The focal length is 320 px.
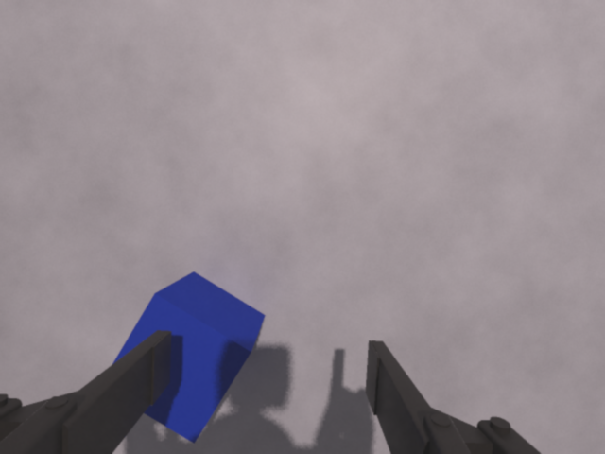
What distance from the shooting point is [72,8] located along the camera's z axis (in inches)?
8.19

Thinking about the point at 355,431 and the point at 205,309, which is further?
the point at 355,431

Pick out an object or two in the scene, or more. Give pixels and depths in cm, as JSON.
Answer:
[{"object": "cube", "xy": [198, 349], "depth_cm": 16.2}]

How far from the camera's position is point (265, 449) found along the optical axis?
0.223 meters

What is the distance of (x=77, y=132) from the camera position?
0.697 ft

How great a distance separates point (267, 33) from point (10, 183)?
7.71 inches

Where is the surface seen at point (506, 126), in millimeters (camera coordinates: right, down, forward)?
(131, -65, 209)

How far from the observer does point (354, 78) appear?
0.684 ft

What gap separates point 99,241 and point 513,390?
11.63 inches

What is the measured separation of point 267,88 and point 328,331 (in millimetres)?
165

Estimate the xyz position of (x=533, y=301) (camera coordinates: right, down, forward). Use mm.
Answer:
(153, 49, 215)

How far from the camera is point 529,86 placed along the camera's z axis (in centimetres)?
20.8

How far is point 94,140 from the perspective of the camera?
8.37 inches

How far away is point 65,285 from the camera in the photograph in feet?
0.716

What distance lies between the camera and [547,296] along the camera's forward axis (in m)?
0.215

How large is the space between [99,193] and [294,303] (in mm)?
148
